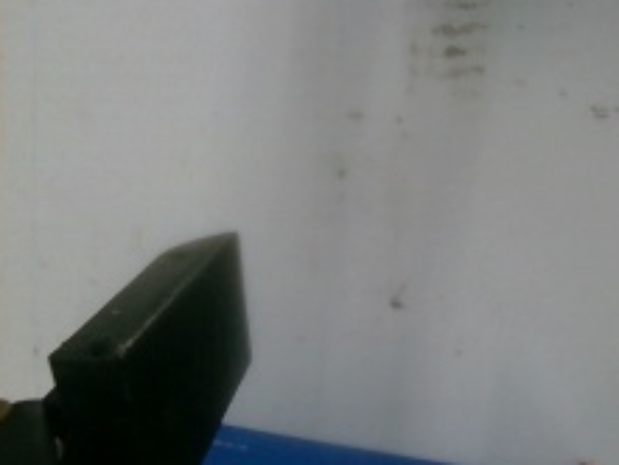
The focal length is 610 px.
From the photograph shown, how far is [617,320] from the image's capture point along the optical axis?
0.953 feet

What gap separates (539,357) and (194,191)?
0.210 m

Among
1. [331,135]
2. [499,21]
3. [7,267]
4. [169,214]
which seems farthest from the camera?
[7,267]

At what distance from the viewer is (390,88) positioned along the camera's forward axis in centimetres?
31.9

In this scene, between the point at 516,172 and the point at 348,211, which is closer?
the point at 516,172

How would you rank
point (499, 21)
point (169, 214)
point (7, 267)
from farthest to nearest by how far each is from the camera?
point (7, 267)
point (169, 214)
point (499, 21)

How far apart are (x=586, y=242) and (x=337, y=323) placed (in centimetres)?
14.0

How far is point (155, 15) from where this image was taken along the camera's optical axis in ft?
1.171

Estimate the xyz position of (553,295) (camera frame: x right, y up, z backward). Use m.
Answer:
(0.127, -0.033, -0.300)

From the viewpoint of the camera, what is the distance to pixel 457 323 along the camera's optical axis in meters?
0.315

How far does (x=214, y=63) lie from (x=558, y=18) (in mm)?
185

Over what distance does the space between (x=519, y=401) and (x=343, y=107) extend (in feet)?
0.601

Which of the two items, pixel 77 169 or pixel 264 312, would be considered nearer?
pixel 264 312

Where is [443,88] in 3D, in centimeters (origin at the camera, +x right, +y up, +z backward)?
(7.0, 7.5, -31.0)

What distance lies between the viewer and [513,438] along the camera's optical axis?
31.0cm

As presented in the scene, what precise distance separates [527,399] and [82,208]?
276 mm

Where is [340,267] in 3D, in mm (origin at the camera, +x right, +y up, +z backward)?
(18, -19, -333)

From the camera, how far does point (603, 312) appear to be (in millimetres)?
292

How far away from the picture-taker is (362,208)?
0.327m

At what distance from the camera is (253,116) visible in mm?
343

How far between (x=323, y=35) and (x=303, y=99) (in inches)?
1.39

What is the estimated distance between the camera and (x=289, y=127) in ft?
1.106
